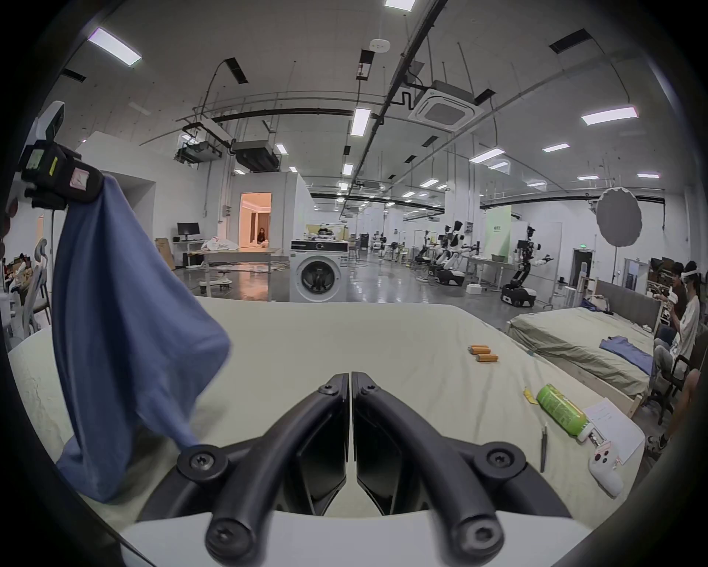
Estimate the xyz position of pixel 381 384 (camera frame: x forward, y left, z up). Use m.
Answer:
(0.442, -0.063, -0.229)

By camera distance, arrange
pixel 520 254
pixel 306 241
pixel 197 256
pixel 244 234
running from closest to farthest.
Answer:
1. pixel 306 241
2. pixel 520 254
3. pixel 197 256
4. pixel 244 234

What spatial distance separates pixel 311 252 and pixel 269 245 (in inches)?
211.71

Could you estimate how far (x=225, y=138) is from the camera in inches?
148.68

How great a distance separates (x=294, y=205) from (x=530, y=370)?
7155mm

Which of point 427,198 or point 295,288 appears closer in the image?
point 295,288

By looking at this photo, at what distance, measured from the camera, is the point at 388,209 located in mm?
7661

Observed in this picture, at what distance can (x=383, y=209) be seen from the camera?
7851mm

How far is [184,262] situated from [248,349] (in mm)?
6297

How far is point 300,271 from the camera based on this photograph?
6.878ft

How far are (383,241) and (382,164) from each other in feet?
11.298

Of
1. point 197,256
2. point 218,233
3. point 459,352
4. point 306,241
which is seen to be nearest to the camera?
point 459,352

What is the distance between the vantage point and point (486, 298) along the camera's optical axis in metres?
3.745

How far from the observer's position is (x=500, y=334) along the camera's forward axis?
2.349 ft

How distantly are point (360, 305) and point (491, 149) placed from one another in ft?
17.771

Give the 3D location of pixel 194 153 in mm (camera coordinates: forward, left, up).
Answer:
(4109, 4632, 3793)

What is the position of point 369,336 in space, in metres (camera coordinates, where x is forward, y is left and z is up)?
(0.690, -0.051, -0.174)

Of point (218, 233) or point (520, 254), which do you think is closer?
point (520, 254)

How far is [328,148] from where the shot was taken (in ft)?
23.878

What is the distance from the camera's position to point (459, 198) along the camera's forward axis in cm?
629.3

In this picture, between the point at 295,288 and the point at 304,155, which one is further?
the point at 304,155

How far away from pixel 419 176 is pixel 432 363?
8.901 metres

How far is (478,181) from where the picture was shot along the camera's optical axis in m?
6.113
